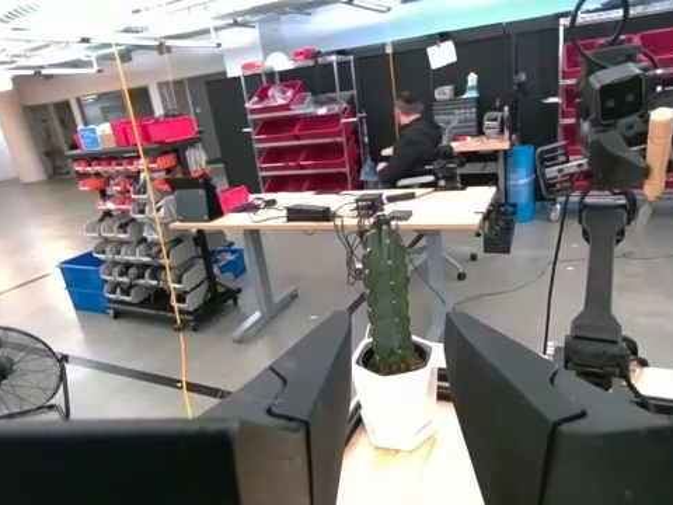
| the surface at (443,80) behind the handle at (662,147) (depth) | 4.61 meters |
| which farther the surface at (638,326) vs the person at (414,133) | The person at (414,133) |
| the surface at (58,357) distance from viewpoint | 2.31 meters |
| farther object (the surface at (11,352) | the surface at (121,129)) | The surface at (121,129) |
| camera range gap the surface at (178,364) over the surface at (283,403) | 2.65 meters |
